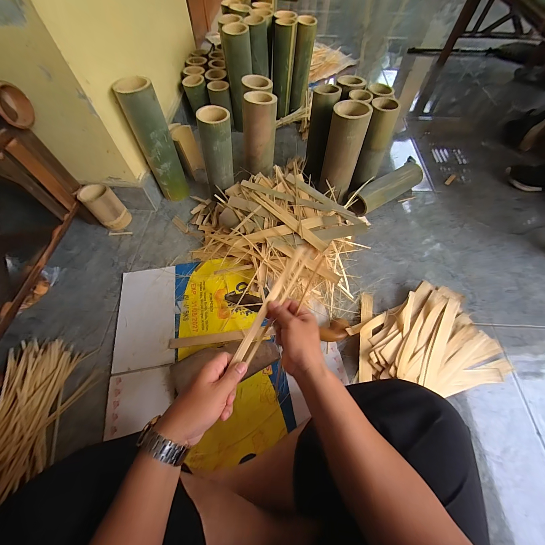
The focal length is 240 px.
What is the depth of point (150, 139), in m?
0.668
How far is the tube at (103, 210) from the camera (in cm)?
74.0
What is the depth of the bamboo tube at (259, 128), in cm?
73.6
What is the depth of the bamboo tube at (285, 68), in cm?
92.9
